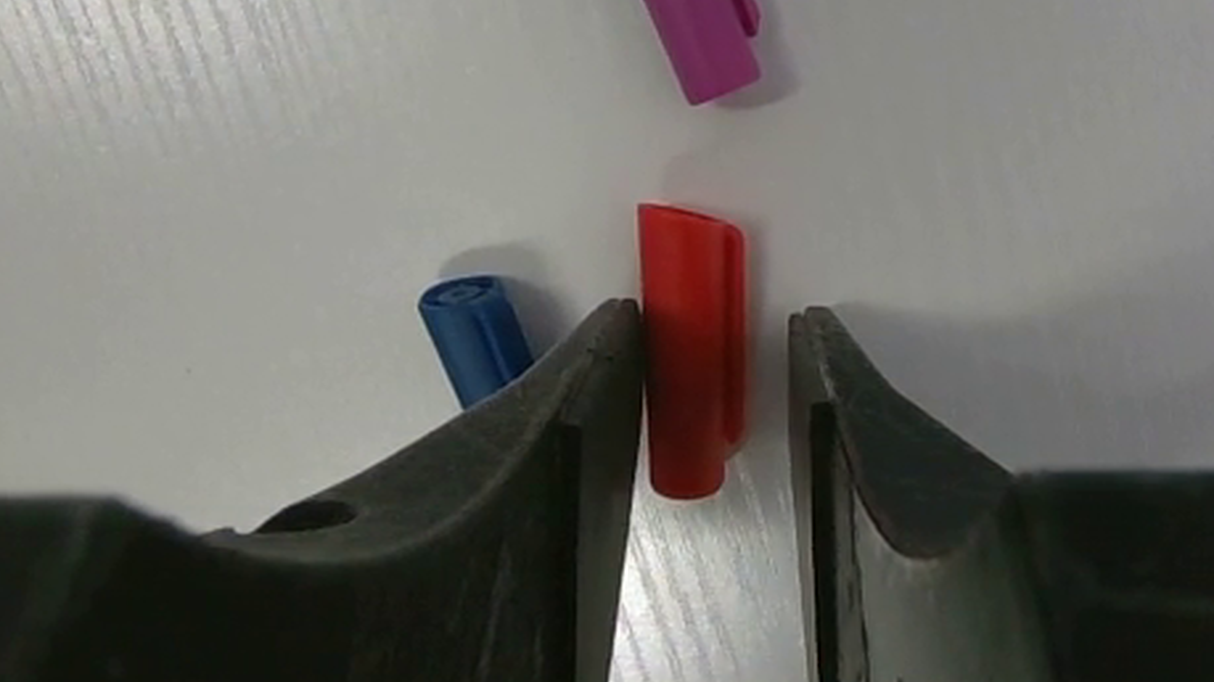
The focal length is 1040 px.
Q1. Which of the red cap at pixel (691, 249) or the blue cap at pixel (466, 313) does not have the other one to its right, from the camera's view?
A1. The red cap

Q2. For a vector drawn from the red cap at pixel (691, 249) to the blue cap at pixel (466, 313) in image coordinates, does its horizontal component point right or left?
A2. Left

